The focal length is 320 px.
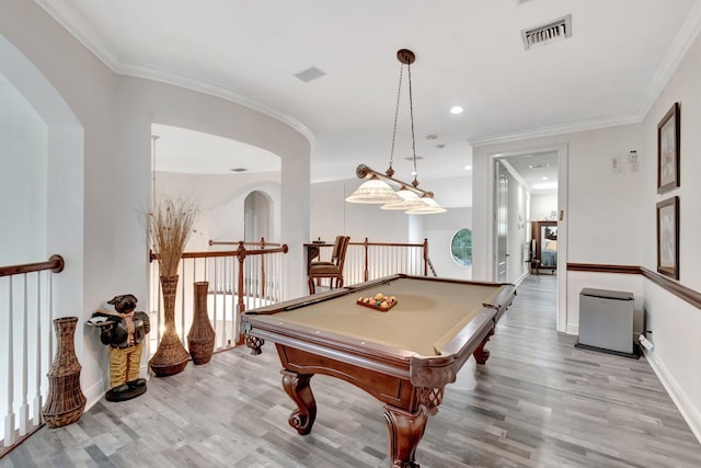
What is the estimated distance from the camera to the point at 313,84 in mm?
3018

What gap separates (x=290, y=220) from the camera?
4395mm

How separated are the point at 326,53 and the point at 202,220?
605 centimetres

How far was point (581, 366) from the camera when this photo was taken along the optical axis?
3008mm

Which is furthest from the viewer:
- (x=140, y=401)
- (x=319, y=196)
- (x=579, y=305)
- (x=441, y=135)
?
(x=319, y=196)

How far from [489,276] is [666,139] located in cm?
239

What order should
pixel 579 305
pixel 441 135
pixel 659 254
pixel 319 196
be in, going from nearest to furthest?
pixel 659 254, pixel 579 305, pixel 441 135, pixel 319 196

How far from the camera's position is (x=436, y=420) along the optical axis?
83.7 inches

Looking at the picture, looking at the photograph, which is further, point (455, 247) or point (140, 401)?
point (455, 247)

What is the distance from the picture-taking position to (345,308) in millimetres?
2127

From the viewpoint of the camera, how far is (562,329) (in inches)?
158

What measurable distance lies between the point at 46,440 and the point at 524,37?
4.09 m

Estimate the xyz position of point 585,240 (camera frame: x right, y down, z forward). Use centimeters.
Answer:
(291, 8, 391)

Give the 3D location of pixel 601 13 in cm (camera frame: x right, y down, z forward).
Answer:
(159, -140, 200)

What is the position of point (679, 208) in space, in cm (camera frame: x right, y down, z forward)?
(254, -19, 244)

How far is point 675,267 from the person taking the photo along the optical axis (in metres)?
2.46

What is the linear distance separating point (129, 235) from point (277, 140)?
6.26ft

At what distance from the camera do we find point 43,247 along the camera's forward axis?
7.66 ft

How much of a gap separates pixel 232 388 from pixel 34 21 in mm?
2766

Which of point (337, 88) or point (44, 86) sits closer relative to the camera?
point (44, 86)

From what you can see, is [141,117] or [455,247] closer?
[141,117]

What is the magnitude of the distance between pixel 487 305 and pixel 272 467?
162 centimetres

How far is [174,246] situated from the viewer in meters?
2.85
